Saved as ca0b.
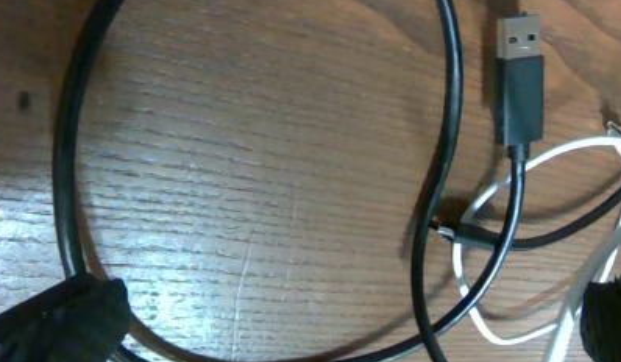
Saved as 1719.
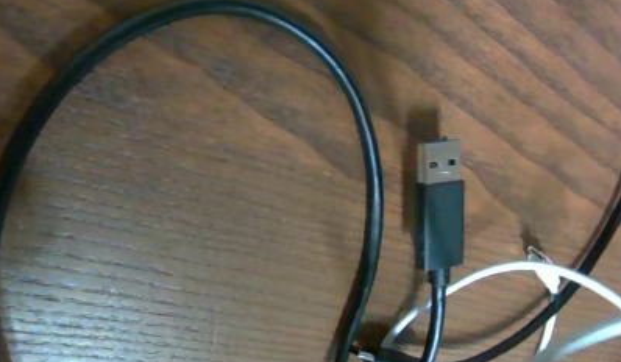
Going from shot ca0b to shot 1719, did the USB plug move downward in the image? yes
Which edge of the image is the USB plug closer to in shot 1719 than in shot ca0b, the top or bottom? bottom
